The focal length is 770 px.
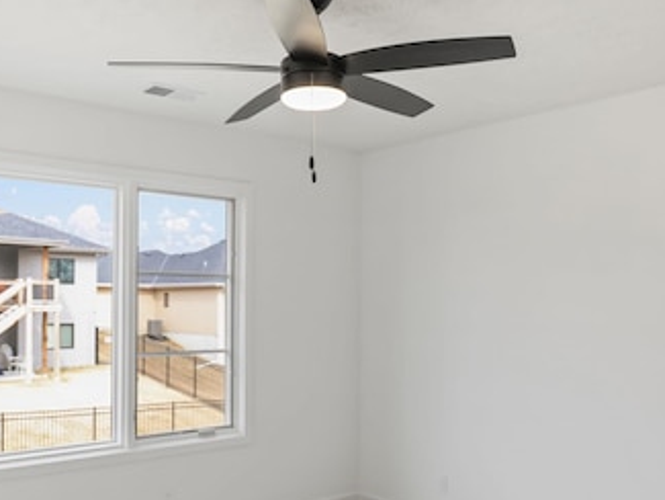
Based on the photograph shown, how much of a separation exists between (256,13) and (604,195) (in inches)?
87.4

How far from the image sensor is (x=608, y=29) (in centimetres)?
319

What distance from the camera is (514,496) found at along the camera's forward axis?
4501mm

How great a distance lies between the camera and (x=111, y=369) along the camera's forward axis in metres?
4.45

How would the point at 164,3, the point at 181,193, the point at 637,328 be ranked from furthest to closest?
the point at 181,193 → the point at 637,328 → the point at 164,3

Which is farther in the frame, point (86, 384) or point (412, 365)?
point (412, 365)

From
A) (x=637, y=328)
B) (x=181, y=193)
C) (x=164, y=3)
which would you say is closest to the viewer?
(x=164, y=3)

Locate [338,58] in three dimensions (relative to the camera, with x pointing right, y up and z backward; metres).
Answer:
(0.02, 0.65, -2.65)

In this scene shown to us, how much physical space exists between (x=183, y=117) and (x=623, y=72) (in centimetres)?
243

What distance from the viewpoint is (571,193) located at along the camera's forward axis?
14.3 feet

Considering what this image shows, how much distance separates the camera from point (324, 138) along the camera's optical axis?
5199 mm

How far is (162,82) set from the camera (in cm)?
388

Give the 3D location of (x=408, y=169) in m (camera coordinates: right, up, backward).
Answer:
(0.51, 0.55, -5.28)

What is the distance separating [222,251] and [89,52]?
184cm

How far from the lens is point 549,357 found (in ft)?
14.4

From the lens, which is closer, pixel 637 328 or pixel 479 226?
pixel 637 328

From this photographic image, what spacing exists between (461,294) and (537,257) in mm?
593

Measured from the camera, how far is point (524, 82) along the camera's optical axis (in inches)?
154

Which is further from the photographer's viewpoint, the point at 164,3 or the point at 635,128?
the point at 635,128

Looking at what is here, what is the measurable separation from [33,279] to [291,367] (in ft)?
5.87

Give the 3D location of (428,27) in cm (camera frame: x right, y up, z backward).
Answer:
(38, 89, -314)

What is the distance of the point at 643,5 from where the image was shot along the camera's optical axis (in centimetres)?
294

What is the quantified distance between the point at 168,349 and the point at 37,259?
97 centimetres
